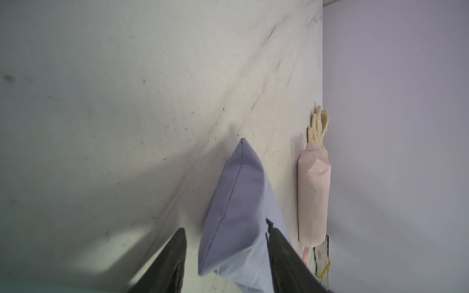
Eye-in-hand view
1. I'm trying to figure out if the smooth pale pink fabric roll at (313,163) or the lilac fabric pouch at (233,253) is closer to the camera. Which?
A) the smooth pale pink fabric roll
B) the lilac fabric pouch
B
